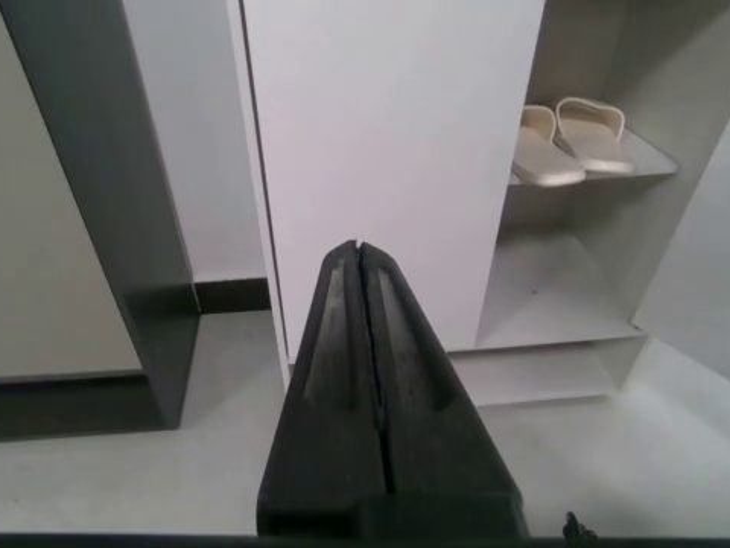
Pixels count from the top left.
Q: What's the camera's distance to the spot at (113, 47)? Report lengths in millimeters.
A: The camera is 618 millimeters from the spot at (113, 47).
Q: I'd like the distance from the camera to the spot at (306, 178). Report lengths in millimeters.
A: I'd say 522 millimeters.
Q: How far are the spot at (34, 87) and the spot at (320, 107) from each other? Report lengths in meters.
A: approx 0.264 meters
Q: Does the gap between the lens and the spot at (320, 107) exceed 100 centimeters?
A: no
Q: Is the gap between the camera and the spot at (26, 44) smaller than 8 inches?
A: no
